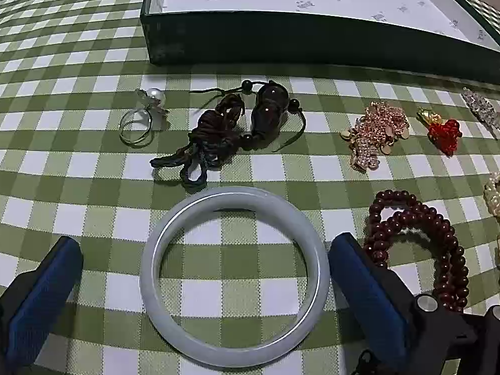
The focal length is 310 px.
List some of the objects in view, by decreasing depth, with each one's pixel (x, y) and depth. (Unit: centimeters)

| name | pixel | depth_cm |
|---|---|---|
| silver brooch | [136, 124] | 15.1 |
| red gold pendant | [445, 135] | 13.6 |
| pale jade bangle | [276, 211] | 11.8 |
| dark red bead bracelet | [451, 290] | 8.9 |

